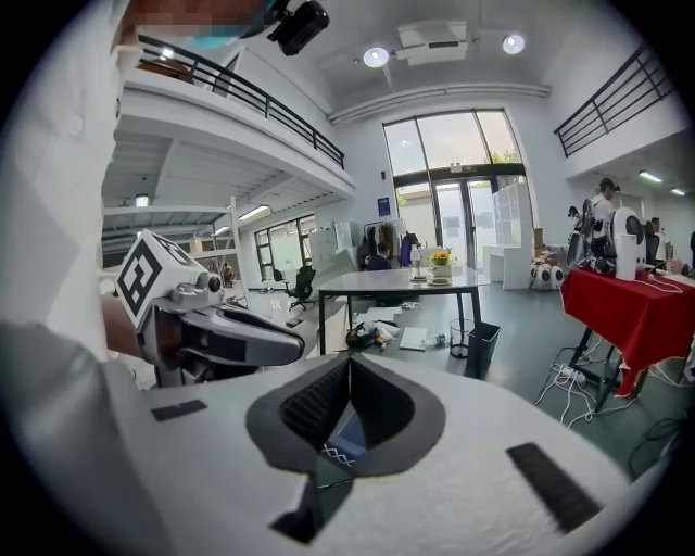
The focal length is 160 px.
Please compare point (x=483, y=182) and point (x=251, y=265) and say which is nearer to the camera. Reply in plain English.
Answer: It looks like point (x=483, y=182) is nearer.
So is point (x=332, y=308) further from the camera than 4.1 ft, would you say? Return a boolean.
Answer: True
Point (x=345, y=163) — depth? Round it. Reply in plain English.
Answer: That's 13 ft.
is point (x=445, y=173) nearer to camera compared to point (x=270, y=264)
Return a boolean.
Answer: True
